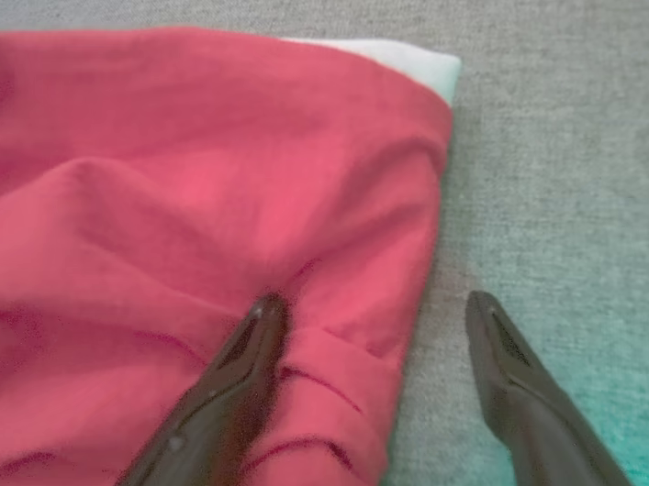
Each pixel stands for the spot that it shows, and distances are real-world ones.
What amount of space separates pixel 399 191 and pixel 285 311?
37 mm

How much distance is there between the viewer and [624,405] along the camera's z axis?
0.080 metres

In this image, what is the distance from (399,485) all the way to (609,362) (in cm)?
4.9

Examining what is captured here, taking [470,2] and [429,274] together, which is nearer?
[429,274]

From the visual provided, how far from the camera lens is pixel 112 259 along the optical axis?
4.01 inches

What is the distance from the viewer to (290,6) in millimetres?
156

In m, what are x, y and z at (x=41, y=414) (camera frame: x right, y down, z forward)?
(-0.059, 0.036, 0.098)

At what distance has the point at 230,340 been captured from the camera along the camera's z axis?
0.093 m

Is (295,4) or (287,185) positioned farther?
(295,4)

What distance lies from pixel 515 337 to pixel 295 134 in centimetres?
6.4

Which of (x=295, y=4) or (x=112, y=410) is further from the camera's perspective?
(x=295, y=4)

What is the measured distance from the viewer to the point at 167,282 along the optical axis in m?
0.105

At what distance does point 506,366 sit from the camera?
0.079 metres

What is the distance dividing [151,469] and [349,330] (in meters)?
0.044

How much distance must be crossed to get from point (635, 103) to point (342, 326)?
0.285ft

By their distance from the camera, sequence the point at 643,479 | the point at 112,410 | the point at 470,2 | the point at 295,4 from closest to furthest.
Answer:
the point at 643,479, the point at 112,410, the point at 470,2, the point at 295,4

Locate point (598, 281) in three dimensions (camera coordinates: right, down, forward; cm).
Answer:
(5.7, 0.8, 9.0)

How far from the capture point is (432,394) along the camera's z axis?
0.092m

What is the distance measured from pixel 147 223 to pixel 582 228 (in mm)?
97

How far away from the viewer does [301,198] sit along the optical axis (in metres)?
0.100

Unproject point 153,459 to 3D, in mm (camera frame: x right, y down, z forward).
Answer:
(-26, 33, 69)

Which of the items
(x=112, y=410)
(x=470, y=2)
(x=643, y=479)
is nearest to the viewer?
(x=643, y=479)

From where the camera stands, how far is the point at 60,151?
11.6 centimetres
